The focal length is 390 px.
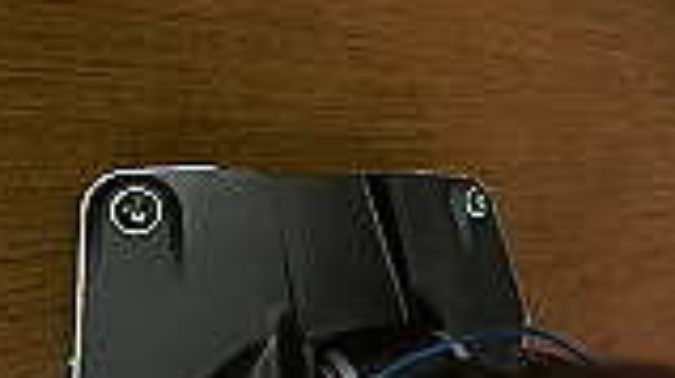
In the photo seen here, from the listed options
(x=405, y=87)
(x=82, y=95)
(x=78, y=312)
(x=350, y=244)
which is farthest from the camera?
(x=405, y=87)

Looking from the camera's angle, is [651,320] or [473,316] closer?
[473,316]

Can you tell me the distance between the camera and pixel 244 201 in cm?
51.2

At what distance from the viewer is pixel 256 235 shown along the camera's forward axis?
0.503 m

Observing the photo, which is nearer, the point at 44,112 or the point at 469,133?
the point at 44,112

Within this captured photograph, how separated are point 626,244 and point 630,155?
32.4cm

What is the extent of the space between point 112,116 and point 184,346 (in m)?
0.523

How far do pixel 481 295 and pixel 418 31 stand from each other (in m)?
0.710

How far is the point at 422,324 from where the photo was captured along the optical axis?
22.07 inches

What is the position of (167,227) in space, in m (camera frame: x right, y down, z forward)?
(-0.204, 0.046, 0.458)

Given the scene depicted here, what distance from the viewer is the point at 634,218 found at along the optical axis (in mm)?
1228

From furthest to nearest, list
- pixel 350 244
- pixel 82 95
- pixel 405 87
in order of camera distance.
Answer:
pixel 405 87, pixel 82 95, pixel 350 244

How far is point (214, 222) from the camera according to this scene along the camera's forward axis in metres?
0.485

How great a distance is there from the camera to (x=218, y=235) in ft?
1.582

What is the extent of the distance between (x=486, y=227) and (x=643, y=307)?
833 mm

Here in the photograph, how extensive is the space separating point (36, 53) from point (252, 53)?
416 millimetres

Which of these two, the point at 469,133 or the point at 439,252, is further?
the point at 469,133

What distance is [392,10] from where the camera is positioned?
1.008 m

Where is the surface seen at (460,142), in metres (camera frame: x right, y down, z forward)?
(0.327, -0.125, 1.027)

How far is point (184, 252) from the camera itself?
18.07 inches

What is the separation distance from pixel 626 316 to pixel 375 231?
95.9 cm

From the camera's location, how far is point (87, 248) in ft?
1.361

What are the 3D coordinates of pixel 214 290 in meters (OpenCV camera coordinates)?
(-0.148, 0.123, 0.459)
